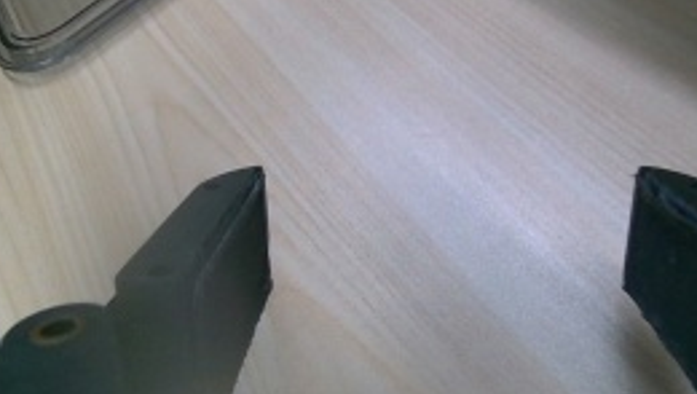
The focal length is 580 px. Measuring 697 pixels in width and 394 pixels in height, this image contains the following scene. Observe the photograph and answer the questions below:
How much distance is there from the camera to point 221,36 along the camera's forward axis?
20.0 centimetres

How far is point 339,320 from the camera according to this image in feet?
0.45

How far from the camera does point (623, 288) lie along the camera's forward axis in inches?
4.51

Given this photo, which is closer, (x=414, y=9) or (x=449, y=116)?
(x=449, y=116)

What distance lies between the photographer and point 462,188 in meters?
0.14

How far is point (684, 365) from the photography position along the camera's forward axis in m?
0.08

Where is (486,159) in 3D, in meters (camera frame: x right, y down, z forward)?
(0.034, -0.009, 0.141)

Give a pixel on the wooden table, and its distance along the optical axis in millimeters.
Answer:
(459, 89), 154 millimeters

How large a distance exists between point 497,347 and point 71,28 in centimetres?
19.3

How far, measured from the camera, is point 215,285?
0.247 feet

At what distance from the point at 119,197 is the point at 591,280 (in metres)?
0.14

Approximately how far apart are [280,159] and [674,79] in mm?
104

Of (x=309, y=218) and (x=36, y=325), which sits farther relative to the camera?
(x=309, y=218)

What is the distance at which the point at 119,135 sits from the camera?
0.638 ft

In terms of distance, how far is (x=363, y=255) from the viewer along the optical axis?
14.2cm

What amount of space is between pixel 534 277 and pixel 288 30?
114 mm

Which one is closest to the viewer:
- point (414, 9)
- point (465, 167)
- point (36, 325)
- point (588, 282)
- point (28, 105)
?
point (36, 325)

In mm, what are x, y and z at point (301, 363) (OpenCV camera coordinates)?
(-10, 38, 136)
